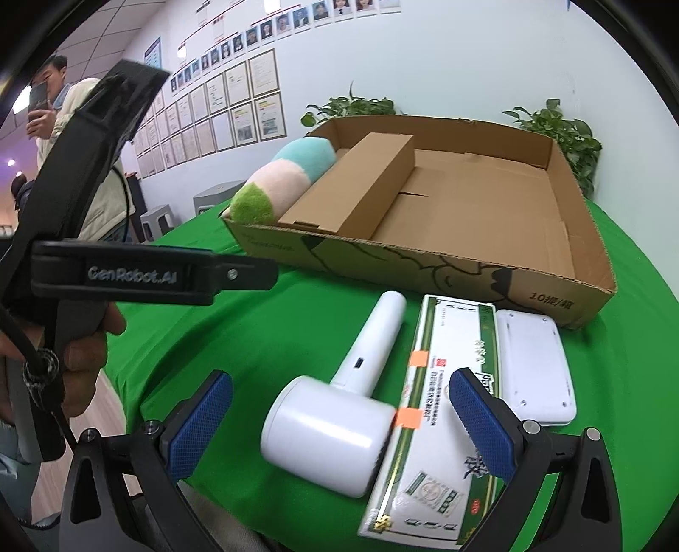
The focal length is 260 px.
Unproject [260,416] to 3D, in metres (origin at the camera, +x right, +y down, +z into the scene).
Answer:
(-0.059, 0.092, 0.175)

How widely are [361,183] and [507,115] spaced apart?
3.918ft

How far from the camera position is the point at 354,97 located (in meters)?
1.06

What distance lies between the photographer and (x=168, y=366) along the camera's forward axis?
0.21 meters

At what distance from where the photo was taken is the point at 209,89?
143.4 centimetres

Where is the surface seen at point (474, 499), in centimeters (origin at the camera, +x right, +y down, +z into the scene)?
(6.6, 10.0, 8.5)

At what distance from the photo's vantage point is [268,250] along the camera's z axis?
1.066ft

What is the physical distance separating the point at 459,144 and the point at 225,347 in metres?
0.52

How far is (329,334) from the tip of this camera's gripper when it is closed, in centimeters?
10.7

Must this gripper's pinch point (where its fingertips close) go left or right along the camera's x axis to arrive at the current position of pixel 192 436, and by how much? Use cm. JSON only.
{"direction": "left", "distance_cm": 5.2}

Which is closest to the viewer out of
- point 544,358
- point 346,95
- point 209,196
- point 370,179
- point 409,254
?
point 544,358

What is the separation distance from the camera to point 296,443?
0.11m

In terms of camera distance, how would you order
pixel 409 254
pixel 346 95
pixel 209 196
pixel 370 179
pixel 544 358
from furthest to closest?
pixel 209 196, pixel 346 95, pixel 370 179, pixel 409 254, pixel 544 358

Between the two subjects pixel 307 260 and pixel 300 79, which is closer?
pixel 307 260

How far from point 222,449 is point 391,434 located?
0.13 m

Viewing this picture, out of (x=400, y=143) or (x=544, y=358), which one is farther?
(x=400, y=143)

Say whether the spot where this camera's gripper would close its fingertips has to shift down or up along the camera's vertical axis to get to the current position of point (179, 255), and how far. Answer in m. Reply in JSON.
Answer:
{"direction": "up", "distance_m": 0.051}

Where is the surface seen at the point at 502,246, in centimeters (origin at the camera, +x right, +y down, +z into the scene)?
(20.3, -6.0, 27.3)

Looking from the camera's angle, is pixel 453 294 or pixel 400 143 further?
pixel 400 143

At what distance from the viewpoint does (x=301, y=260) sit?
0.32 meters

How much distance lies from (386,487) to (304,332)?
163 millimetres

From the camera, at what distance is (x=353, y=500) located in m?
0.12

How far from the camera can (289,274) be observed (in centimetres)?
31.9

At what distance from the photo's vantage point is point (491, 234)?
288 mm

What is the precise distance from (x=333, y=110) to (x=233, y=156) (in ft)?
3.57

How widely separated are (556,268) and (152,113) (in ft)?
11.32

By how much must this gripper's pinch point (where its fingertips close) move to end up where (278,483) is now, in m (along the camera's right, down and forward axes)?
(-0.041, 0.088, 0.006)
